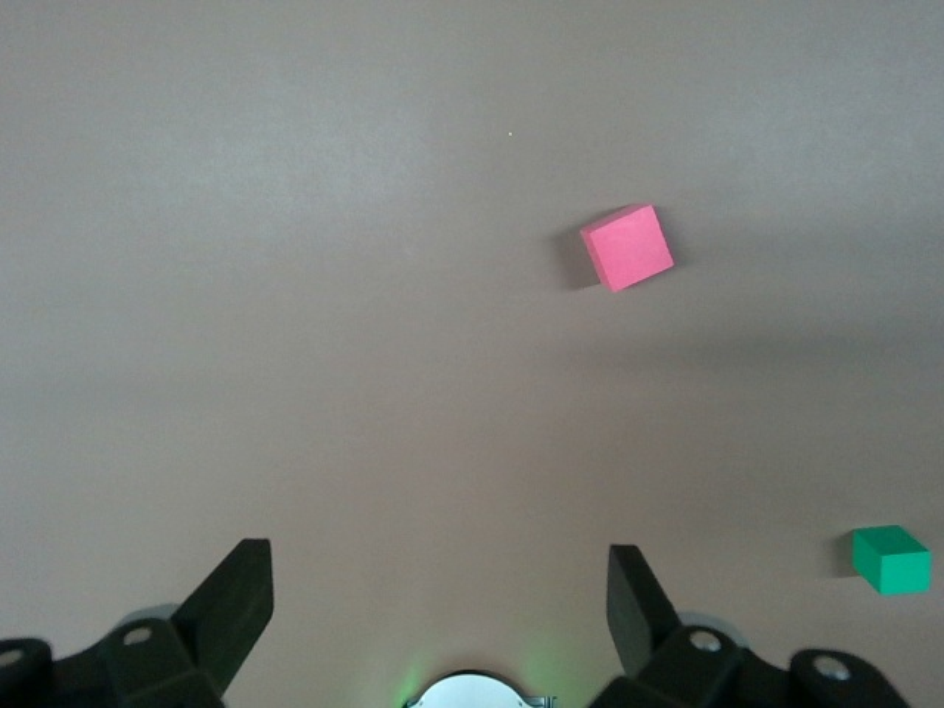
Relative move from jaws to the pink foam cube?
Seen from the gripper's frame, the fingertips reach the pink foam cube by moving 5.7 in right, 5.2 in up and 14.2 in forward.

